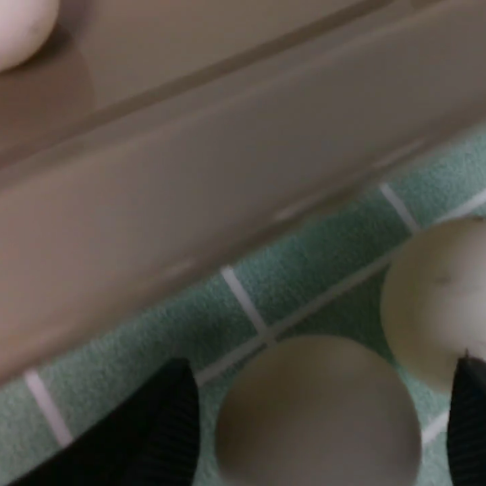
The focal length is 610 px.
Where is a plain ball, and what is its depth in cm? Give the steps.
Position in the image: (318, 419)
Edges: (220, 411), (415, 411)
Apparent size = 415 - 220 = 195 px
True size: about 3.5 cm
Depth = focal length * true size / apparent size = 610 * 3.5 / 195 = 10.9 cm
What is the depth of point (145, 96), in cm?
15.6
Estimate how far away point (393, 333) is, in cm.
12.7
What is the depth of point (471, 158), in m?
0.168
